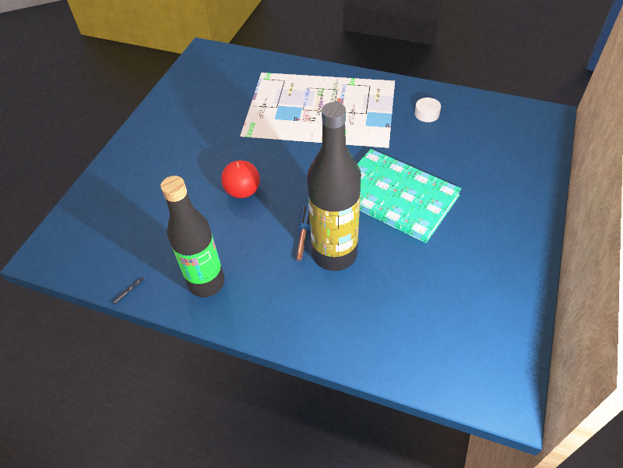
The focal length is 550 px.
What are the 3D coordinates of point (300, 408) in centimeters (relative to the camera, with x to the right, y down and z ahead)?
(-3.1, 48.3, 152.0)

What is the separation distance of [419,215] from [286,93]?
1.423ft

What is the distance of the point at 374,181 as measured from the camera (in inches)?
38.81

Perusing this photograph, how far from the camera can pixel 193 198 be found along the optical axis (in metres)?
1.001

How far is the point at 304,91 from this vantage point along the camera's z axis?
1177 millimetres

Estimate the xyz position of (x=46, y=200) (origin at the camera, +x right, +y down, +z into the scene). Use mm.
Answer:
(-984, -123, 2032)

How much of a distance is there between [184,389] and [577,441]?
3.820 feet

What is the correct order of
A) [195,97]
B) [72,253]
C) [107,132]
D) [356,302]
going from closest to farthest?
[356,302], [72,253], [195,97], [107,132]

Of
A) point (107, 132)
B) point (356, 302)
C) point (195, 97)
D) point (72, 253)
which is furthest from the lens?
point (107, 132)

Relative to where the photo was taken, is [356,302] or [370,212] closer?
[356,302]

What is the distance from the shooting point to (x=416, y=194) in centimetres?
96.3

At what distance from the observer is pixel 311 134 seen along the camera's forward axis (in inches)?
43.06

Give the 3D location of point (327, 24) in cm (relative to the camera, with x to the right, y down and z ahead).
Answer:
(7.8, -102.2, 267.6)

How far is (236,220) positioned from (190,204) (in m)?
0.232

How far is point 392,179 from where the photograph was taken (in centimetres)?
98.8

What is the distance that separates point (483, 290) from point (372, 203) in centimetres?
23.7

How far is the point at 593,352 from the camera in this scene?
24.42 inches

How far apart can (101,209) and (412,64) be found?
6.001ft

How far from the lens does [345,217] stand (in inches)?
31.04

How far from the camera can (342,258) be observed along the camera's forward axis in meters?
0.868

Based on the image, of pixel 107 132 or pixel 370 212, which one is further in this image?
pixel 107 132

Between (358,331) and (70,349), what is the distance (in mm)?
1171
